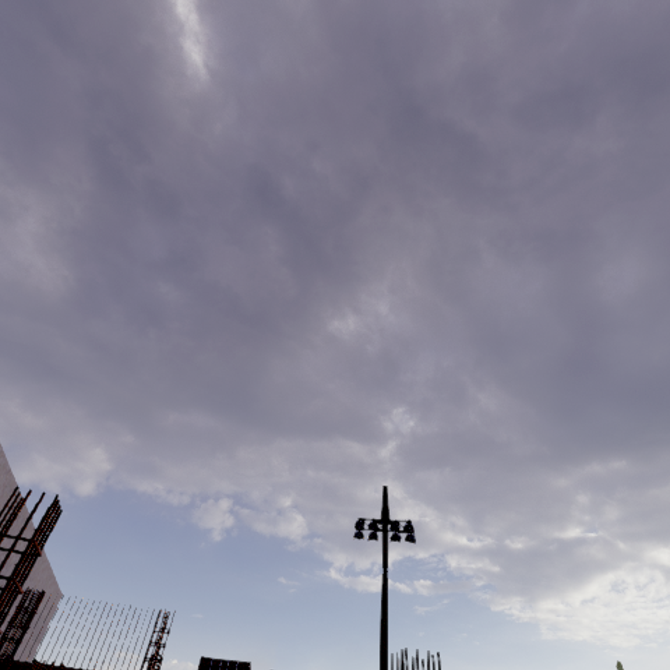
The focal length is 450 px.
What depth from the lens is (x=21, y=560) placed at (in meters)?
4.83

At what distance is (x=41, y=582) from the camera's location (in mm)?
33041

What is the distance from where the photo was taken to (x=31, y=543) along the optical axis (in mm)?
4961

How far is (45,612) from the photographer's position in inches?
1417
